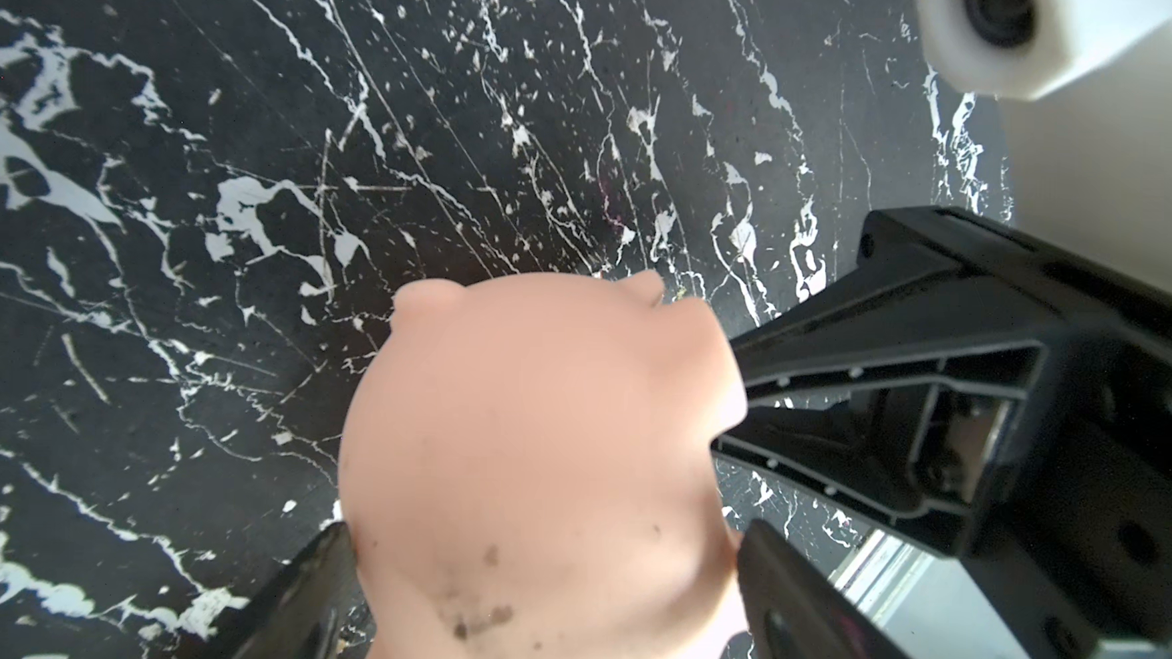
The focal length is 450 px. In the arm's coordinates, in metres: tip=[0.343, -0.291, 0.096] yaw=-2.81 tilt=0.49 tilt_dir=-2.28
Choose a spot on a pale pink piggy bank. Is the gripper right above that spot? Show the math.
Pale pink piggy bank: pixel (545, 400)
Going straight down, the gripper lands at: (551, 547)
Gap right in the picture ≈ -0.001 m
Gap up in the picture ≈ 0.033 m
Picture right, in the arm's axes = (cos(yaw), sin(yaw)) = (cos(-2.81), sin(-2.81)) = (-0.946, -0.326)
Picture up, in the arm's axes = (-sin(yaw), cos(yaw)) = (0.326, -0.946)
Move = gap right × picture right + gap up × picture up = -0.001 × (-0.946, -0.326) + 0.033 × (0.326, -0.946) = (0.012, -0.031) m
New position = tip + move = (0.343, -0.291) + (0.012, -0.031) = (0.355, -0.322) m
Distance to move = √(0.012² + (-0.031)²) = 0.033 m
Lined up (within 0.02 m)? 0.033 ≥ 0.02, so no
